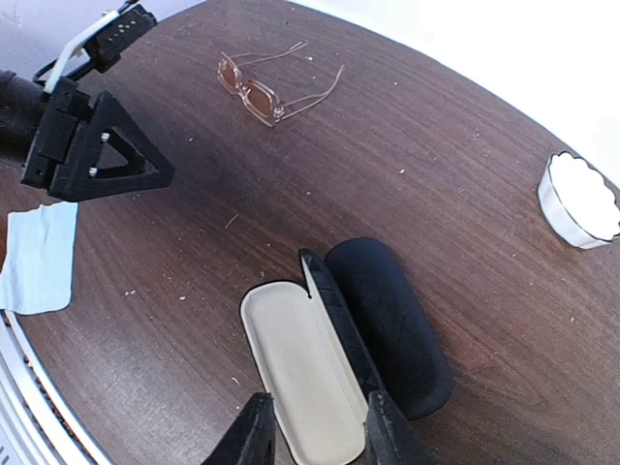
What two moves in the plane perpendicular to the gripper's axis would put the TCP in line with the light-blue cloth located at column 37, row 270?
left 30.2 cm, down 5.9 cm
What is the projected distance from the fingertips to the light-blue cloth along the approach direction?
16.2 cm
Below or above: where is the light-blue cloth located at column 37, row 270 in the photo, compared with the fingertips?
above
